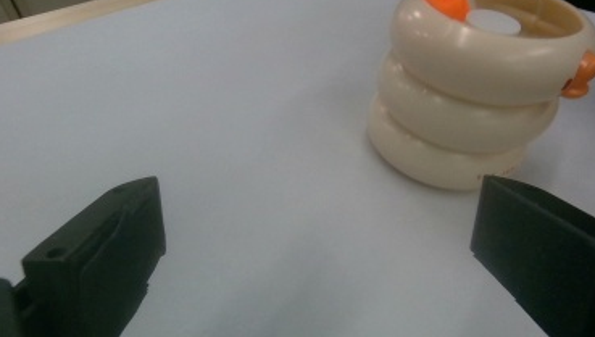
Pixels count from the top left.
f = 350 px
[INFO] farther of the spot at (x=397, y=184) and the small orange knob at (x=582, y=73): The spot at (x=397, y=184)
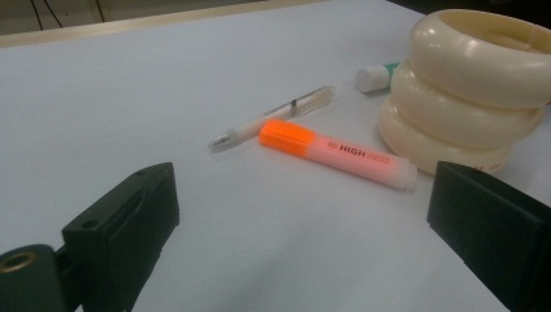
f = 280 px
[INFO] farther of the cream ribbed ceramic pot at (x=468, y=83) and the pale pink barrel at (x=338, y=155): The pale pink barrel
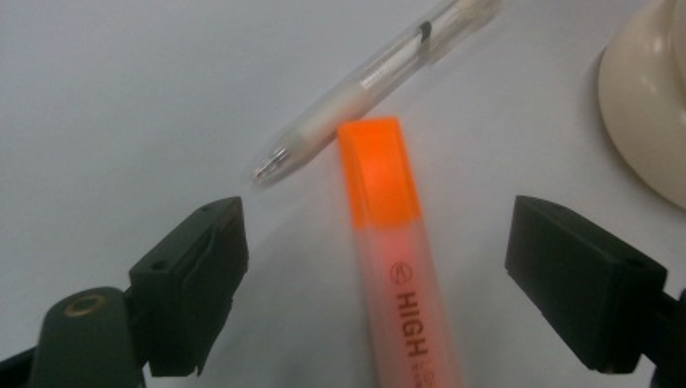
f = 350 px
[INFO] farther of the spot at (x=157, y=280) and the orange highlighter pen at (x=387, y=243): The orange highlighter pen at (x=387, y=243)
